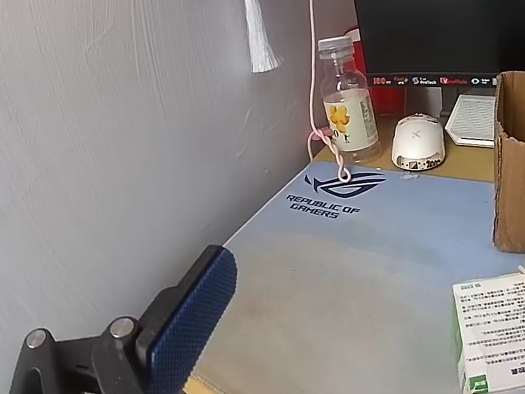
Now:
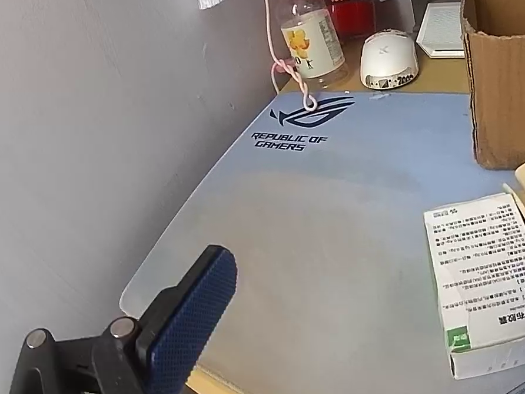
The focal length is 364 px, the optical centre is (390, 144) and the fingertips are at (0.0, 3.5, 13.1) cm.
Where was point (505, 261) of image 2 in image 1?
[518, 327]
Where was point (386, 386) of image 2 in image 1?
out of view
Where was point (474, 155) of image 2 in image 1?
[492, 239]
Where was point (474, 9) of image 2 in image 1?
[502, 107]
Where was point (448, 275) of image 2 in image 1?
[472, 335]
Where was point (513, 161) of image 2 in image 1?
out of view
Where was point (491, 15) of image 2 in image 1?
[516, 112]
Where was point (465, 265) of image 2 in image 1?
[485, 328]
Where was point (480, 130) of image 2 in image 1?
[501, 219]
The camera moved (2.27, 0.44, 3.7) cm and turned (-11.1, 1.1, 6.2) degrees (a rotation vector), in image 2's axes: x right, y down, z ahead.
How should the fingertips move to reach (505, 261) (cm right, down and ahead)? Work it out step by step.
In image 1: (518, 327)
Lens distortion: too large to triangulate
Depth by eye ≈ 14.5 cm
Right of the camera ≈ 4.9 cm
Down from the camera ≈ 5.0 cm
Offset = (right, down, depth) - fingertips = (4.9, 5.0, 14.5) - (0.0, 3.5, 13.1) = (4.9, 1.5, 1.4) cm
Between the fingers? no
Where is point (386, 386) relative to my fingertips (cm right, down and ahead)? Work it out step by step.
In image 1: out of view, so can't triangulate
Depth by eye ≈ 15.2 cm
Right of the camera ≈ -0.2 cm
Down from the camera ≈ 12.0 cm
Offset = (right, down, depth) - fingertips = (-0.2, 12.0, 15.2) - (0.0, 3.5, 13.1) = (-0.2, 8.5, 2.1) cm
Between the fingers? no
